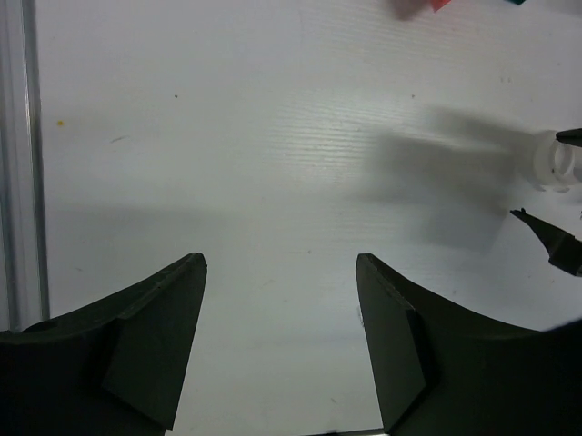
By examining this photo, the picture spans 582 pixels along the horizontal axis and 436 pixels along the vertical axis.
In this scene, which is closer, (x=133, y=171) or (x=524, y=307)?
(x=133, y=171)

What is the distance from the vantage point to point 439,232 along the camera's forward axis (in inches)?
12.87

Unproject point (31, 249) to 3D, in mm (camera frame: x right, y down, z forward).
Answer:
(-197, 20, 264)

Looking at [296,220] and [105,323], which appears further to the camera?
[296,220]

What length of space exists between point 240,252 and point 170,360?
0.611ft

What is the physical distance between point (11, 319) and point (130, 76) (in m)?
0.21

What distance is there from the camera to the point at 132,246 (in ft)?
0.91

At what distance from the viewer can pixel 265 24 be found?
0.26 meters

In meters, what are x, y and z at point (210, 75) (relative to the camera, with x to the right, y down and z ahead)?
(-0.062, -0.110, 0.264)

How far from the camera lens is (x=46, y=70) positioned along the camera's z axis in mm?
244

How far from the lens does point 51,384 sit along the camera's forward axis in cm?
5.8

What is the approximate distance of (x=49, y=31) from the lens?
240 millimetres

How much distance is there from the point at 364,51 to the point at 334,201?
12.3cm

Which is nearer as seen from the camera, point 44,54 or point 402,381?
point 402,381

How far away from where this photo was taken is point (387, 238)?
1.042 feet

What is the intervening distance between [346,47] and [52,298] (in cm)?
30.3

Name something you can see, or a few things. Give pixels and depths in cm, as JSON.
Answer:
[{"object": "roll", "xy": [555, 163], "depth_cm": 33.3}, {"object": "rail", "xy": [18, 163], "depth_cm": 25.2}]

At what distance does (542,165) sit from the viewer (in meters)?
0.33
